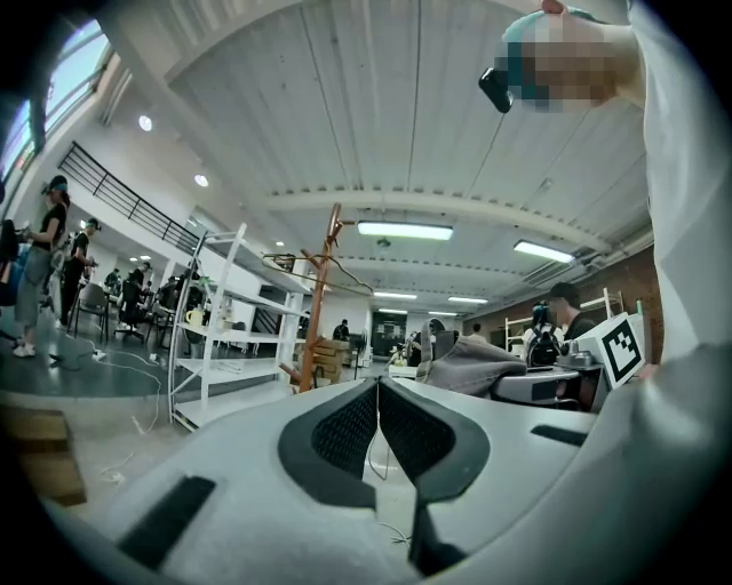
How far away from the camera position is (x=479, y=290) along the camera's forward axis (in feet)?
14.12

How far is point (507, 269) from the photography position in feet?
10.59

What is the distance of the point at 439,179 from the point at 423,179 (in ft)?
0.58

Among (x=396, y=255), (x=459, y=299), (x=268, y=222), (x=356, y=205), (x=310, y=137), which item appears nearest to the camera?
(x=310, y=137)

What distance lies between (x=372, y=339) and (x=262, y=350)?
3098 mm

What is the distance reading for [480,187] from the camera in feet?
5.24

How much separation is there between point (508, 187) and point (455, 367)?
234.0 centimetres

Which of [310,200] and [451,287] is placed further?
[451,287]

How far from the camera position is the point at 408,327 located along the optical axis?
468.8cm

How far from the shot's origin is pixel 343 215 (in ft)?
7.97

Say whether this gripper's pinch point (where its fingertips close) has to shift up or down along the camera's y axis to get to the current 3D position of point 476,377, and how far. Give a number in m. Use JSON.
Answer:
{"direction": "down", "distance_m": 0.047}

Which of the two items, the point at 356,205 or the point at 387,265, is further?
the point at 387,265

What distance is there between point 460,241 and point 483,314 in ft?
10.92

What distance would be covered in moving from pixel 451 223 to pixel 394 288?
2.64 meters

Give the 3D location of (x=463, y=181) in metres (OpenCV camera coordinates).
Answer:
(1.042, -1.234, 1.572)

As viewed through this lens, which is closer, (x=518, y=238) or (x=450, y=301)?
(x=518, y=238)

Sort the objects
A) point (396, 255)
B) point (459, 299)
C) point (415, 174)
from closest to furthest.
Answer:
point (415, 174)
point (396, 255)
point (459, 299)

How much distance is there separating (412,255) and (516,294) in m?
3.50

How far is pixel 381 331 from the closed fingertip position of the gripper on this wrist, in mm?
4764

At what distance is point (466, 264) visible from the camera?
3.41 m

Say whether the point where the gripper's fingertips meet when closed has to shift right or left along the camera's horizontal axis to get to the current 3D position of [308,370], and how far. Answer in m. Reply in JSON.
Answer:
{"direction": "left", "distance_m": 0.211}

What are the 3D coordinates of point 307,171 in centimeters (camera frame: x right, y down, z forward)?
(-72.3, -140.9, 170.8)

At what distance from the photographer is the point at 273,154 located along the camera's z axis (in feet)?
4.74

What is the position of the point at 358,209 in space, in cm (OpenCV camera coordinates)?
(-14.9, -115.9, 226.6)

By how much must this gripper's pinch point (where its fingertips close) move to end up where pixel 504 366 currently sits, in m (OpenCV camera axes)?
(0.153, 0.034, 0.055)

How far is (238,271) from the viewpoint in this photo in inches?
143.56

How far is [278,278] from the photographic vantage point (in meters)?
2.24
